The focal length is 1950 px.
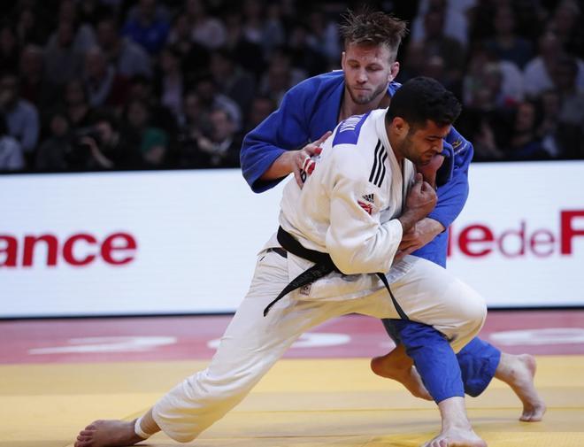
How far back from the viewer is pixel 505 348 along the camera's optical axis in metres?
11.9

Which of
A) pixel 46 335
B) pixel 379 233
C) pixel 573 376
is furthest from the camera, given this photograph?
pixel 46 335

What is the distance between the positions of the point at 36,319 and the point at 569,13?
7155mm

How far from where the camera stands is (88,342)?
1327cm

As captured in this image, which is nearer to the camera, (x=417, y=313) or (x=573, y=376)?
(x=417, y=313)

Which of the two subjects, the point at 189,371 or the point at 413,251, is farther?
the point at 189,371

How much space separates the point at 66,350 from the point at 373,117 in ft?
20.3

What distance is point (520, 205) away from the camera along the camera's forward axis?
1452 cm

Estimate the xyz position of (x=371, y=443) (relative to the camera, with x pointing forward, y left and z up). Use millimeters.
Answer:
(7324, -298, -829)

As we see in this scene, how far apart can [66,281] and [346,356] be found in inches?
147

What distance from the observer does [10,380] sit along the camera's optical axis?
10.7 m

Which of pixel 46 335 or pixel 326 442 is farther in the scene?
pixel 46 335

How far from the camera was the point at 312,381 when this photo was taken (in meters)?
10.2

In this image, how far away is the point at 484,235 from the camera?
14469mm

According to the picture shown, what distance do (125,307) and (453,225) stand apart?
8.41 ft

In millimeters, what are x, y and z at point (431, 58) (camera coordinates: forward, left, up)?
(18781, -1344, 1587)

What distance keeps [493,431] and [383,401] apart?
1592mm

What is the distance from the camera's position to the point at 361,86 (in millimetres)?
7578

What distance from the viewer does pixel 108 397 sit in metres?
9.64

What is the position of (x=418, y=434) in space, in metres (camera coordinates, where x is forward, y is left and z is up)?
(7.68, -0.50, -0.83)

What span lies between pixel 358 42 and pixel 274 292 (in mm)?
1039

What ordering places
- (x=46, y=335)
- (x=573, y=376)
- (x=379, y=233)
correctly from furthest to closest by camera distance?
(x=46, y=335) > (x=573, y=376) > (x=379, y=233)

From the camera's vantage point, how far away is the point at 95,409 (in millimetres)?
9117
